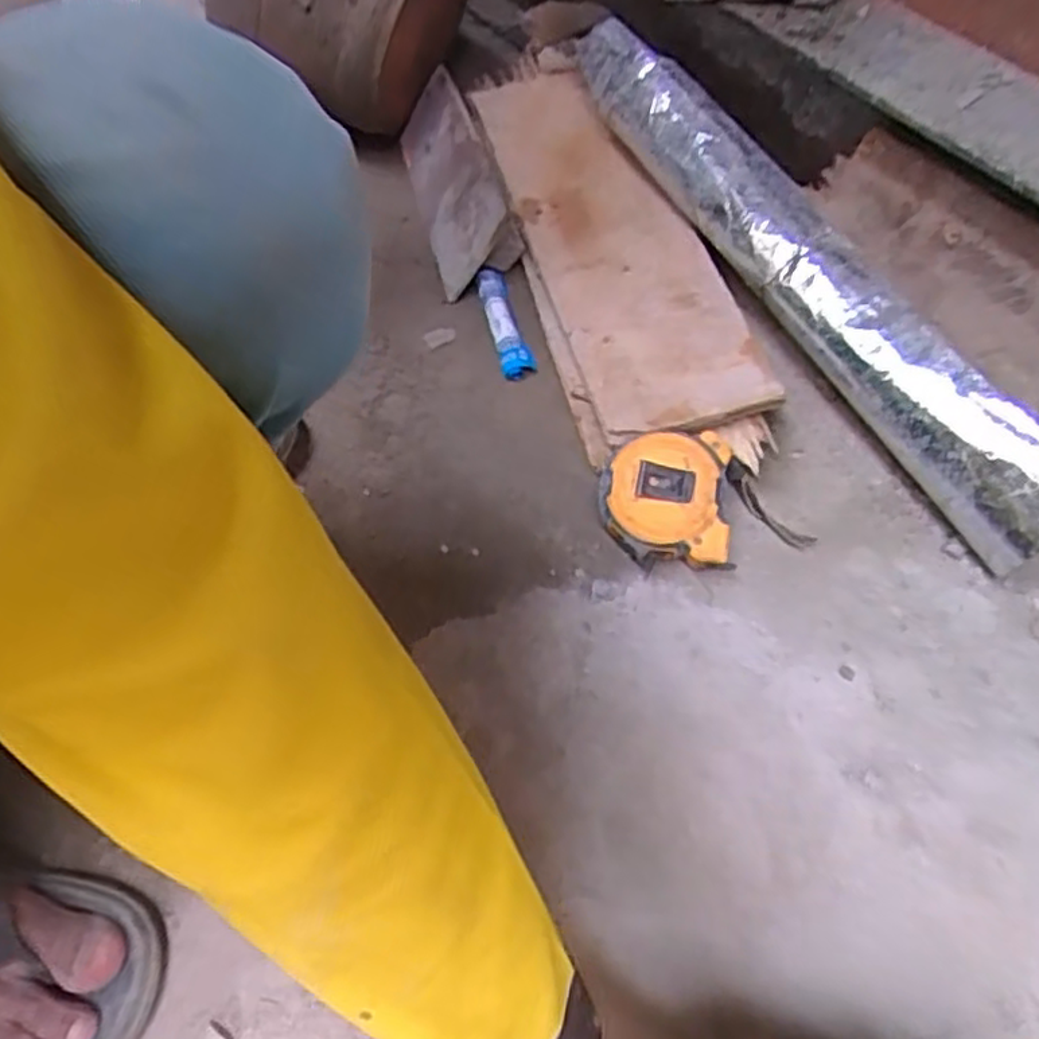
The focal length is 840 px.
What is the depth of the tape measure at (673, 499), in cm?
52.3
